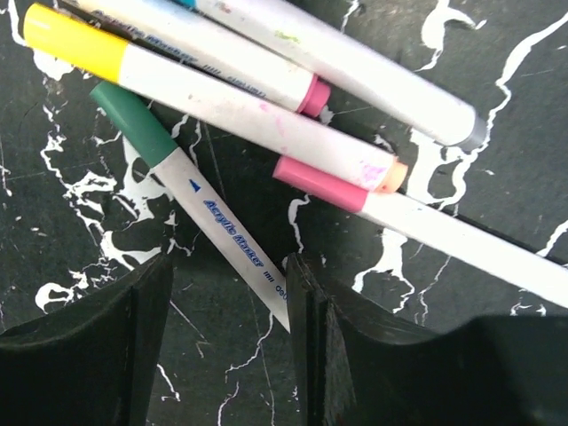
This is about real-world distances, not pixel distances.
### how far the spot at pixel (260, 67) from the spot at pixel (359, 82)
Approximately 2.9 cm

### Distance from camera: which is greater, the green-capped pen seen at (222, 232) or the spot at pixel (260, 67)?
The green-capped pen seen at (222, 232)

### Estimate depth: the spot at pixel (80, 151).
Approximately 13.4 cm

